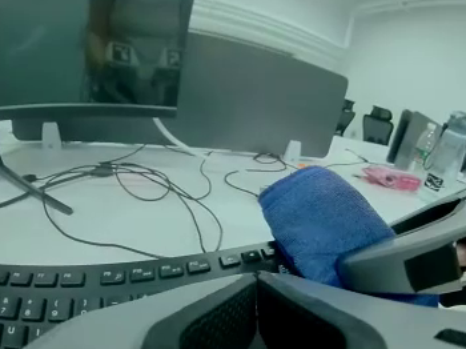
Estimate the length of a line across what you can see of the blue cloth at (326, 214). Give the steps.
Real span ≈ 6.8 cm
Endpoints: (285, 254), (354, 189)
Span in pixels = √((354 - 285)² + (254 - 189)²) = 95 px
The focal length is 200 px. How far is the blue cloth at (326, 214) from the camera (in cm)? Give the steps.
Distance from the camera = focal length × real span / span in pixels = 200 × 6.8 / 95 = 14.3 cm
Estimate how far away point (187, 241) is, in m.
0.20
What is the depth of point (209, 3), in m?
2.28
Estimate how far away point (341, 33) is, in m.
3.01
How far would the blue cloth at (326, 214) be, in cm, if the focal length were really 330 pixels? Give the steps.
Distance from the camera = focal length × real span / span in pixels = 330 × 6.8 / 95 = 23.6 cm
